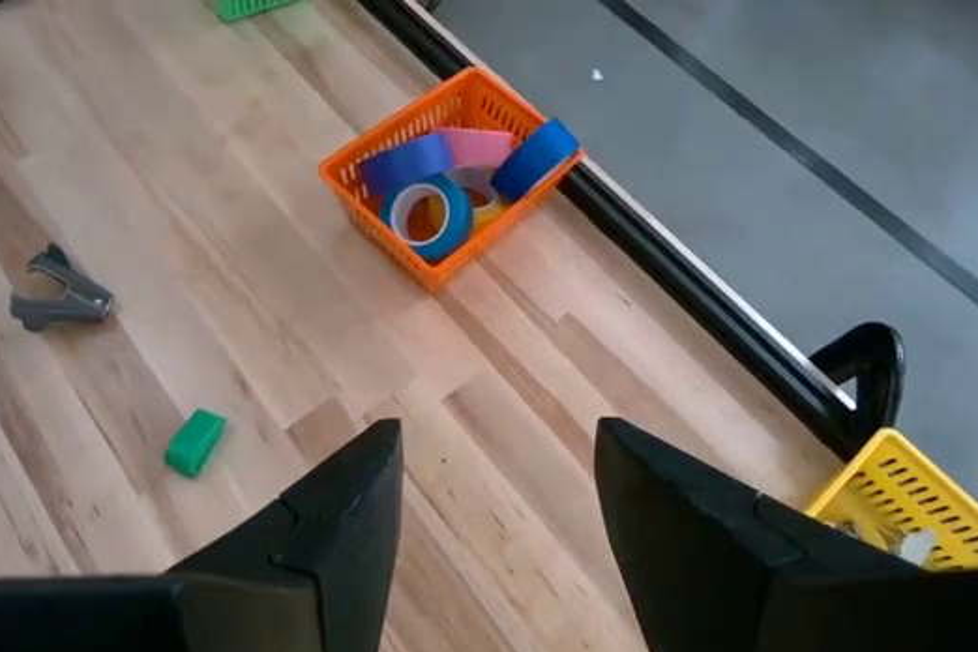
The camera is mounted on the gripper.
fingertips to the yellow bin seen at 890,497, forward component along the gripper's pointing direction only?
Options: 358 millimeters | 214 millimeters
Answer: 214 millimeters
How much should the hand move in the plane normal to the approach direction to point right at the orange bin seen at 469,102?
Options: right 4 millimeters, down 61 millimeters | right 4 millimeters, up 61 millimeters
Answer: right 4 millimeters, up 61 millimeters
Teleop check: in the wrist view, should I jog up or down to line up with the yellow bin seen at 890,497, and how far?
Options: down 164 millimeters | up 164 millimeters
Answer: down 164 millimeters
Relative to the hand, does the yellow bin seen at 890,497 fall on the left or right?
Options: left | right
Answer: right
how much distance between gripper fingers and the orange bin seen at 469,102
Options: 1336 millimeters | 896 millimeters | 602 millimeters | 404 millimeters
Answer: 404 millimeters
